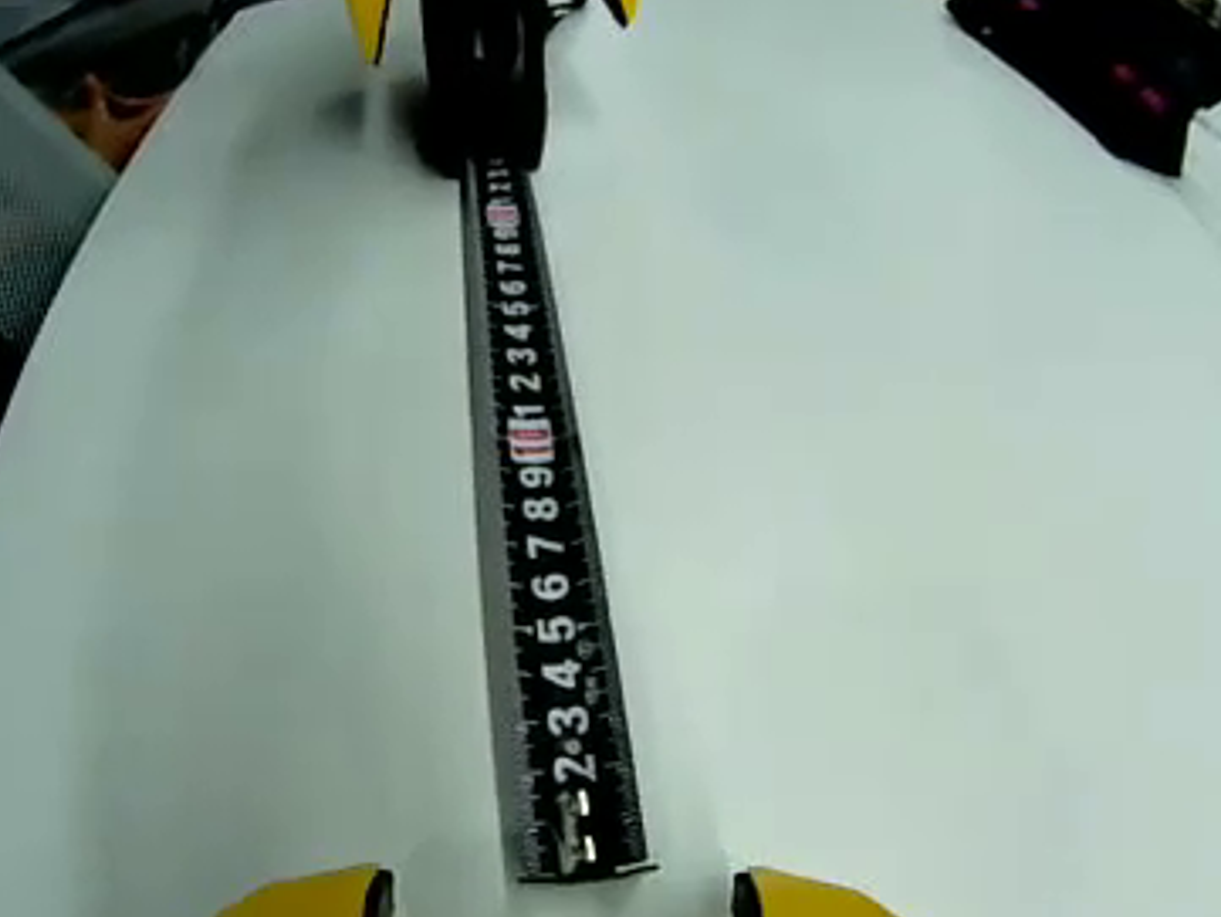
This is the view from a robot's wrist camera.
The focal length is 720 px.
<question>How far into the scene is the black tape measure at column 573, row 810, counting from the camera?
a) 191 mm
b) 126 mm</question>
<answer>b)</answer>
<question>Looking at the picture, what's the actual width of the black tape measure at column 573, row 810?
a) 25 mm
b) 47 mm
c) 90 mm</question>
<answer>a)</answer>
